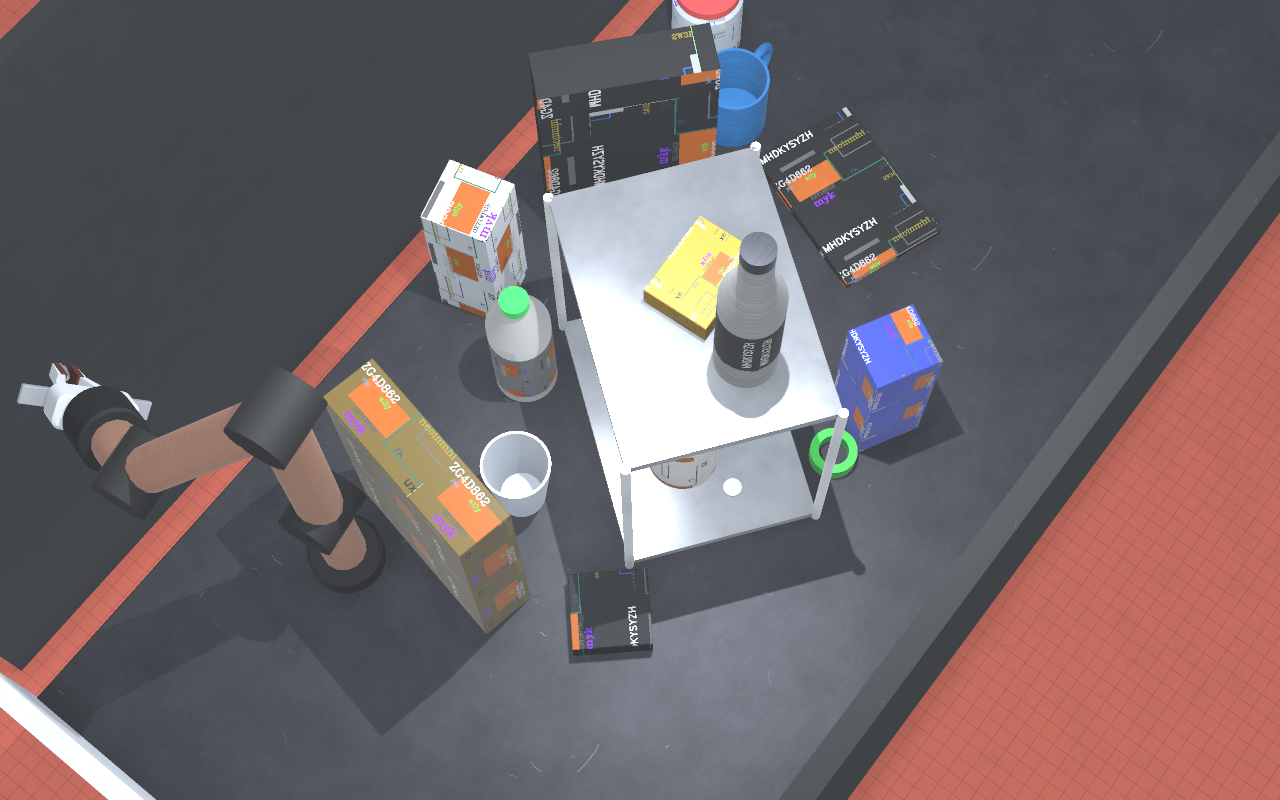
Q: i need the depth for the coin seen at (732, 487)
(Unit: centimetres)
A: Around 198 cm.
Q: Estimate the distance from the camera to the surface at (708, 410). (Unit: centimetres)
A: Around 169 cm.
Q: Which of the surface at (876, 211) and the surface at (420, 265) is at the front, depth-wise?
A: The surface at (876, 211).
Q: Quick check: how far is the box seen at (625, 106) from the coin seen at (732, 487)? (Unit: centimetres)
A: Around 41 cm.
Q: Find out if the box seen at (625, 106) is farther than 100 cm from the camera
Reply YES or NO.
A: YES.
